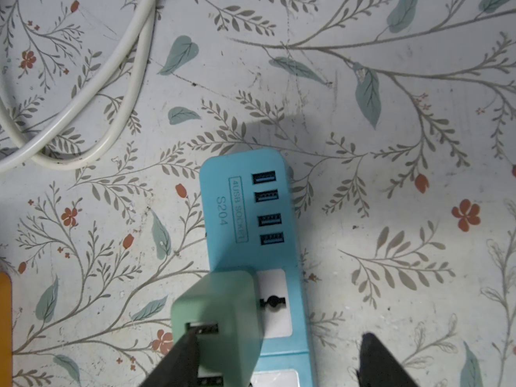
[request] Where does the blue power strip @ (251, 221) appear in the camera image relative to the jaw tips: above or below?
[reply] Above
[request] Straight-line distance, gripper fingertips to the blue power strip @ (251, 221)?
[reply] Approx. 6.7 centimetres
